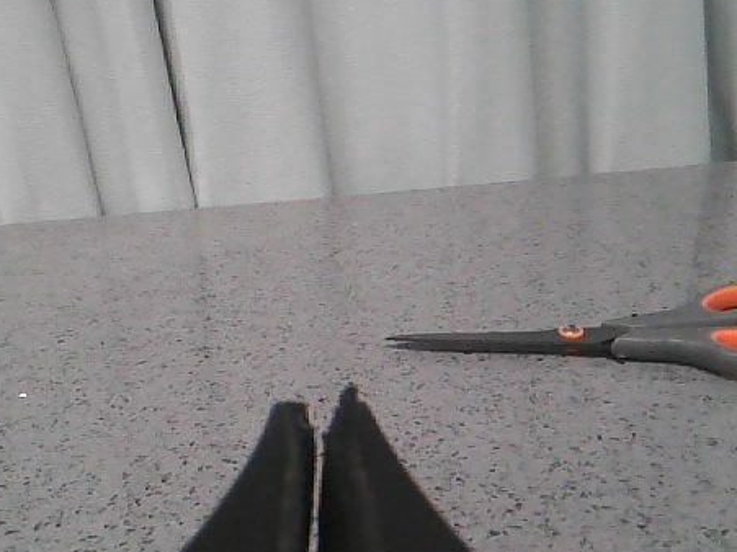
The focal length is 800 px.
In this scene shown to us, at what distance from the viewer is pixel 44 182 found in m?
0.594

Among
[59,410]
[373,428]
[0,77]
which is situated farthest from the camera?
[0,77]

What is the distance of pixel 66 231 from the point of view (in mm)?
578

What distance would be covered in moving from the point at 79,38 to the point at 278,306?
0.284 meters

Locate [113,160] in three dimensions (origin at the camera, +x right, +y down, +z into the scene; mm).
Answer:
(-194, -87, 600)

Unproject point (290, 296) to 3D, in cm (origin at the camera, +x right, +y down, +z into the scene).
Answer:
(-4.3, 1.1, 44.3)

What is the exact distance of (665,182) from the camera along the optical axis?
1.953 feet

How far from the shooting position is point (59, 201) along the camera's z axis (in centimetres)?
60.0

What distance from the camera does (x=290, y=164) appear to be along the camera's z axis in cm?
60.4

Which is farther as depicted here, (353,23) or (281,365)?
(353,23)

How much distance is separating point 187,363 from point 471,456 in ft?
0.478

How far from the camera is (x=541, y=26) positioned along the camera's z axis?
1.973 ft

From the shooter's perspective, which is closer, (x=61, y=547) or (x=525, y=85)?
(x=61, y=547)

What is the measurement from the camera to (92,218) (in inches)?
23.79

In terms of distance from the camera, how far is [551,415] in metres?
0.320

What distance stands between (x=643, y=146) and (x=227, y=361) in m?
0.395

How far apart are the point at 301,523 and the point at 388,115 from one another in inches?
21.66

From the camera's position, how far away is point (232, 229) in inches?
21.97

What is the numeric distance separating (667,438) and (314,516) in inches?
8.43

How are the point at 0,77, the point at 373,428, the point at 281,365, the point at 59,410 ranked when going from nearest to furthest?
the point at 373,428, the point at 59,410, the point at 281,365, the point at 0,77

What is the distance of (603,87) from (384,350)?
32.8 centimetres

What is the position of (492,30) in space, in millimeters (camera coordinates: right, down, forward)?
(88, -175, 573)

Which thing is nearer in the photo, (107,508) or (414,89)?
(107,508)
